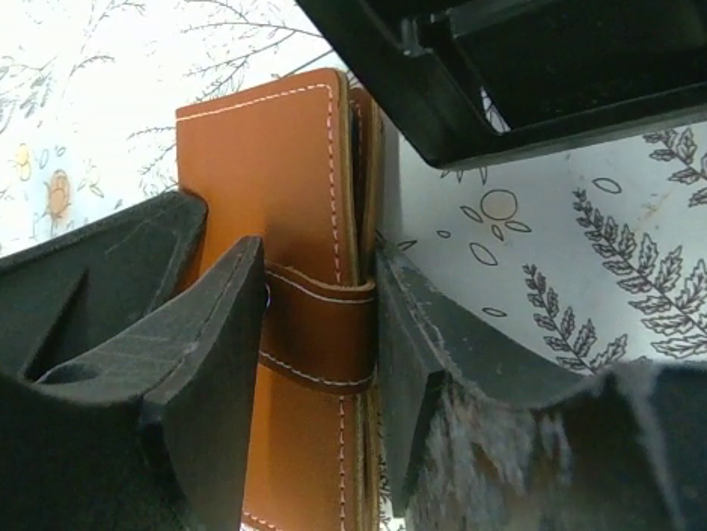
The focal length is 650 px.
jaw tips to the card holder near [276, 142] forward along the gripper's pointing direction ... 2.3cm
